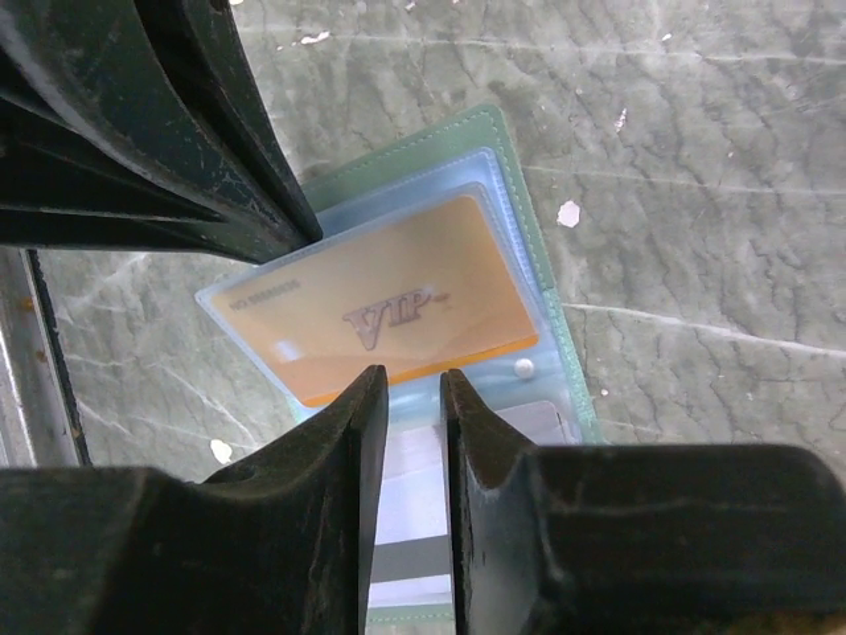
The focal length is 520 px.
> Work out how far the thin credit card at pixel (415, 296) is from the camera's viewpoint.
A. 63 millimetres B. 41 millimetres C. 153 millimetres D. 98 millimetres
C.
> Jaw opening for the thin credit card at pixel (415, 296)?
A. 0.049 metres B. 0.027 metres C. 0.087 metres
A.
